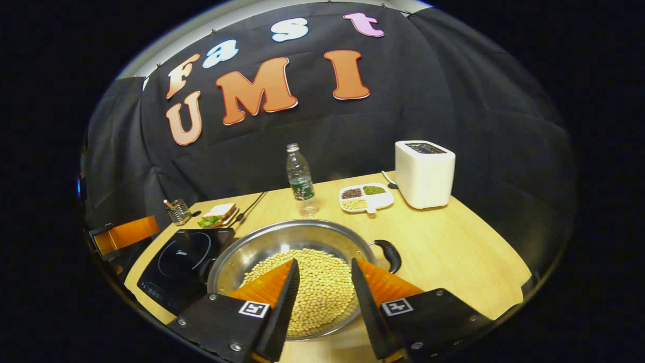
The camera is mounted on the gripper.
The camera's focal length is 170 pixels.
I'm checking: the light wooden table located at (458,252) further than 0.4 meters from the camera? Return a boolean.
False
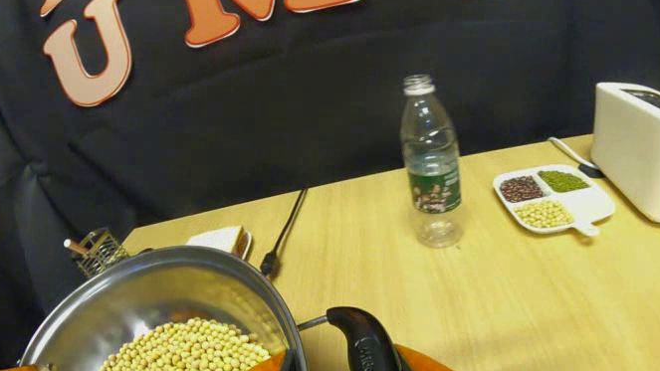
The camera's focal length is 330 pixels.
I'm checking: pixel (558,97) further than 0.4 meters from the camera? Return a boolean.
True
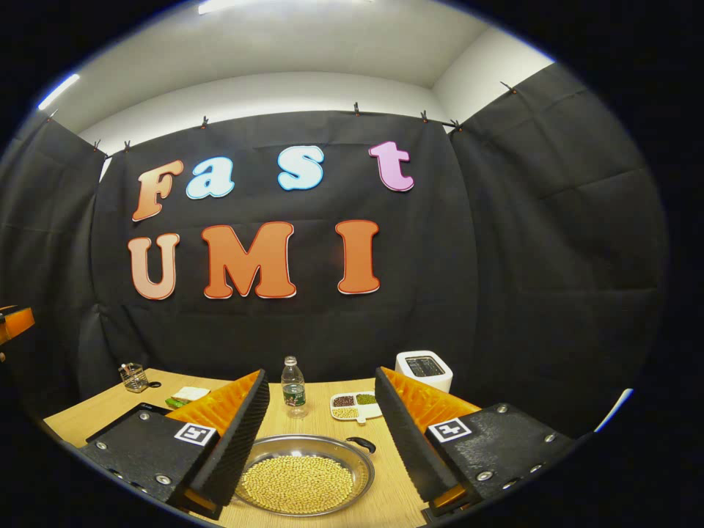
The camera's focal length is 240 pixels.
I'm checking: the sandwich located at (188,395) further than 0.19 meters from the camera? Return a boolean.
True
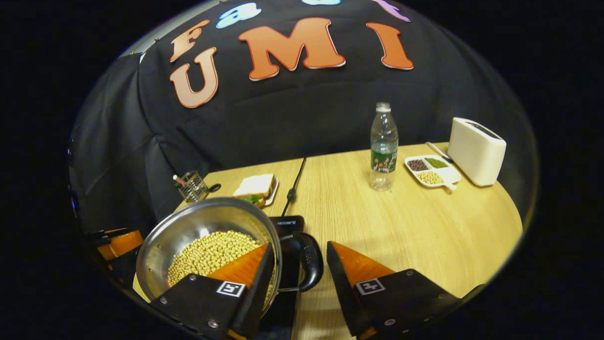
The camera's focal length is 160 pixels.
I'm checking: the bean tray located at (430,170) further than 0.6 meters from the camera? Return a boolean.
False
